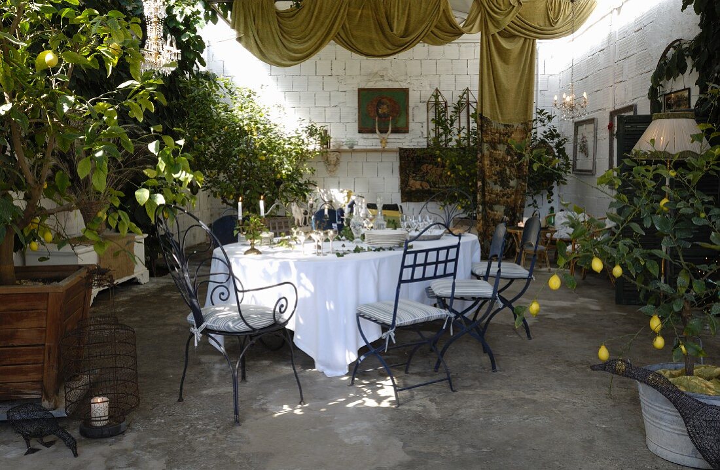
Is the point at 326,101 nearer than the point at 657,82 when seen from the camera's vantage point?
No

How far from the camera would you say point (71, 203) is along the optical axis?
11.4 feet

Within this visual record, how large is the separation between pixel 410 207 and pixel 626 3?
461cm

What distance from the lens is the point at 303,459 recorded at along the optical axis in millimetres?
3035

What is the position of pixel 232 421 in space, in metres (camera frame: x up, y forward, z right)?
(-1.00, 3.51, -0.69)

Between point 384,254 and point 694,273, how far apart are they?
2731 mm

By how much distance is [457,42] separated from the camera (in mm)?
10805

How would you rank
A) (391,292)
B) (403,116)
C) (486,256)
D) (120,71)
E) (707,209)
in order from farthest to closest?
(403,116) → (486,256) → (120,71) → (707,209) → (391,292)

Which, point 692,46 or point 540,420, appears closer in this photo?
point 540,420

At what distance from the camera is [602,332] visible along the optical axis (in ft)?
17.6

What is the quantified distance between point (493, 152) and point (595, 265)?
649 centimetres

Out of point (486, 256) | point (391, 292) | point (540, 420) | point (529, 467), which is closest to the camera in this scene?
point (529, 467)

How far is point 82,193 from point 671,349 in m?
4.06

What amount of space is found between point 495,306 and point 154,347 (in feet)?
9.91

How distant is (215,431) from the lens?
3.38 meters

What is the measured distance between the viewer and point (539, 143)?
975 centimetres

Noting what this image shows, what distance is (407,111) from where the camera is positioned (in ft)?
35.5

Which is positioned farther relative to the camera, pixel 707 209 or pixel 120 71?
pixel 120 71

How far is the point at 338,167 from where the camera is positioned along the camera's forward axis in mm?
10961

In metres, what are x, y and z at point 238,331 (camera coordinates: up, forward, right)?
(-0.53, 3.61, -0.67)

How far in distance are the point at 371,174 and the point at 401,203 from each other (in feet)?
2.33

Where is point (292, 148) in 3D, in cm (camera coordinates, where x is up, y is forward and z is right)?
(112, 845, -88)

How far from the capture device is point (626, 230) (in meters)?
6.05
